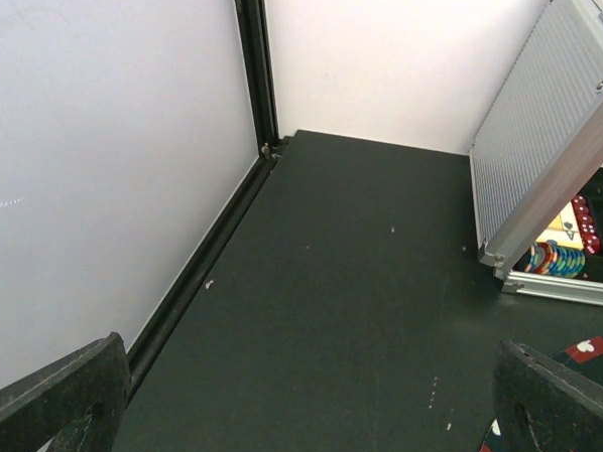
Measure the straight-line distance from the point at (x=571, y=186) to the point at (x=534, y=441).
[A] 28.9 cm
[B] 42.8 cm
A
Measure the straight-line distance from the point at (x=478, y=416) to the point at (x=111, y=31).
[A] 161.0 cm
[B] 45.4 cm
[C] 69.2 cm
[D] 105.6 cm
B
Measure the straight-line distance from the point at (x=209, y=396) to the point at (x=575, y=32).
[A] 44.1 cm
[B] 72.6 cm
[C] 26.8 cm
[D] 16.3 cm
A
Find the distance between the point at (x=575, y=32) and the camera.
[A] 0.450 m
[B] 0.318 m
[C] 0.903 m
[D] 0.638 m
B
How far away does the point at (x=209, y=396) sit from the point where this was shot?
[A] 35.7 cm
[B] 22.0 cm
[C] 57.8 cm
A
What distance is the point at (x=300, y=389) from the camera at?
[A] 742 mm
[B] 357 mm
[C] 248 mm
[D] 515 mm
B
